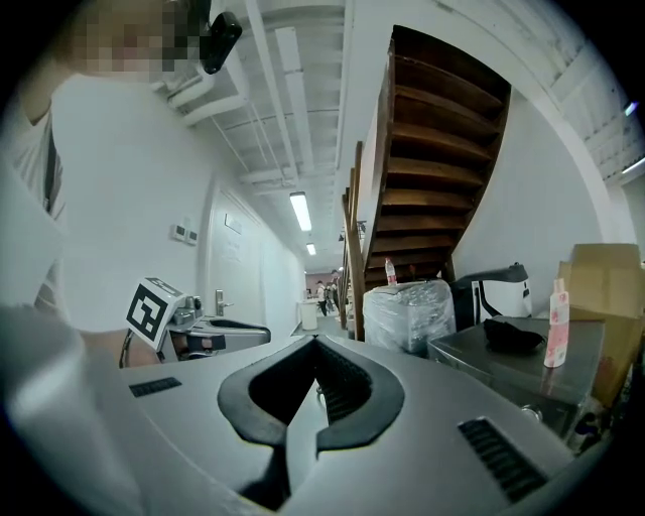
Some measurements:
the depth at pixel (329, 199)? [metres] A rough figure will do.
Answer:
Maybe 2.47 m.
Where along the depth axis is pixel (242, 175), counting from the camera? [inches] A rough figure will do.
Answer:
I'd say 56 in.
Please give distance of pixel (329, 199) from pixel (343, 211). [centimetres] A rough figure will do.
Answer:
About 60 cm.
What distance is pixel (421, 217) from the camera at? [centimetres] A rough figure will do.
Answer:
It's roughly 141 cm from the lens.
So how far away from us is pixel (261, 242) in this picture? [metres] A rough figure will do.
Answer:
2.01 m from the camera.
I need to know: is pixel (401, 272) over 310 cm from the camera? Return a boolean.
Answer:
False
